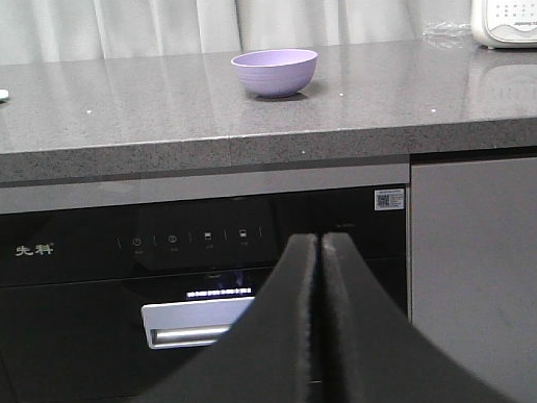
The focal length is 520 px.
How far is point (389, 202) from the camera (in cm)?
68.9
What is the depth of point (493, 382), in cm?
79.9
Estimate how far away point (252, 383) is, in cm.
6.3
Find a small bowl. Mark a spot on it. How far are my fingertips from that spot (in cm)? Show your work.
Where the fingertips would meet: pixel (320, 272), depth: about 12.0 cm
Small bowl: pixel (272, 73), depth: about 74.0 cm
Forward = object depth - fingertip depth = 74.0 - 12.0 = 62.0 cm
Right of the fingertips: about -6.8 cm
Down from the fingertips: about -13.1 cm
Total distance = sqrt(forward^2 + right^2 + down^2) = sqrt(62.0^2 + (-6.8)^2 + (-13.1)^2) = 63.7 cm
